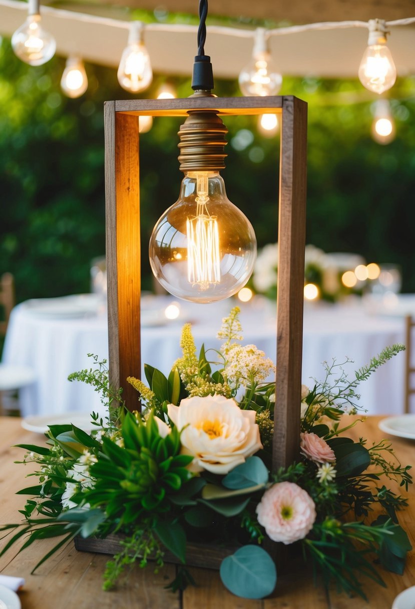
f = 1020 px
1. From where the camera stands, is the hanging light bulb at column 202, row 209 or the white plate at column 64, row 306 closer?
Looks like the hanging light bulb.
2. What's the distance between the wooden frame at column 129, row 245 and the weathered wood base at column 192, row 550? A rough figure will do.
0.4 metres or so.
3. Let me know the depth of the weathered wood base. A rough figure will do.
I'd estimate 1.2 metres.
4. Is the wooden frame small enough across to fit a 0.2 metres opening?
No.
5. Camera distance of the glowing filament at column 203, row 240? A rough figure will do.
1.2 metres from the camera.
